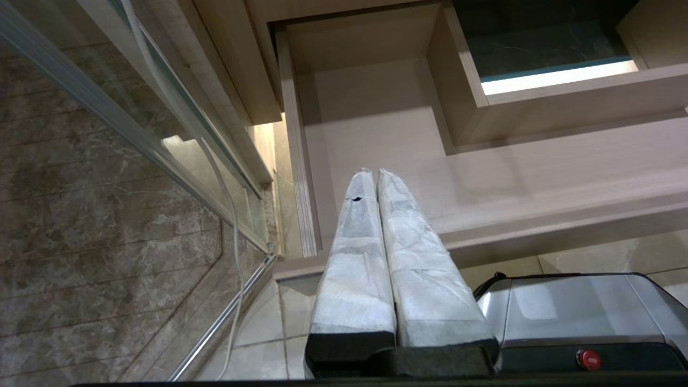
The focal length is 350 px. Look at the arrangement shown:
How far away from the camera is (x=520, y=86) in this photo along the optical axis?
26.37 inches

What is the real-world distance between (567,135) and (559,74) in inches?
7.05

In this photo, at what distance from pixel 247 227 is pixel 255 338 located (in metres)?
0.27

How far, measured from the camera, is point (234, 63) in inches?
20.51

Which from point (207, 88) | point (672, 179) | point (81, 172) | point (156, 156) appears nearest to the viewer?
point (156, 156)

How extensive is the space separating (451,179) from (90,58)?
48.7cm

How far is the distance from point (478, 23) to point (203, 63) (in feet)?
1.91

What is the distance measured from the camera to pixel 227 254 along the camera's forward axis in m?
0.77

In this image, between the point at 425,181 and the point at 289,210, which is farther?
the point at 289,210

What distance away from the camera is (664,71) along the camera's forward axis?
464mm

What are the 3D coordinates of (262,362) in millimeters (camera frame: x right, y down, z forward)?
(-161, 331, 714)

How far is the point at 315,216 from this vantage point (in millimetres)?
454

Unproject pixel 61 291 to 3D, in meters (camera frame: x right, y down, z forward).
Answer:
(-0.602, 0.191, 0.745)

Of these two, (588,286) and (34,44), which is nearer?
(34,44)

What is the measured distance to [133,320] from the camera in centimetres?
70.9

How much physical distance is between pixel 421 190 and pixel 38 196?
0.91 m

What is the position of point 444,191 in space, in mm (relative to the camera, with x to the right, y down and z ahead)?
(169, -17, 560)

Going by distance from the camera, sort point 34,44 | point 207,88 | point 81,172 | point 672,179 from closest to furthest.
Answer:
point 34,44 < point 207,88 < point 672,179 < point 81,172

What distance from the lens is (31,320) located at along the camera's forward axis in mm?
728

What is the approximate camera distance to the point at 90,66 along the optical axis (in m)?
0.26

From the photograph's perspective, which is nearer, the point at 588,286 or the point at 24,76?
the point at 588,286

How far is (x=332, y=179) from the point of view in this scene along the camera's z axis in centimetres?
57.2

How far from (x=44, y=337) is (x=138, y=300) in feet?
0.66
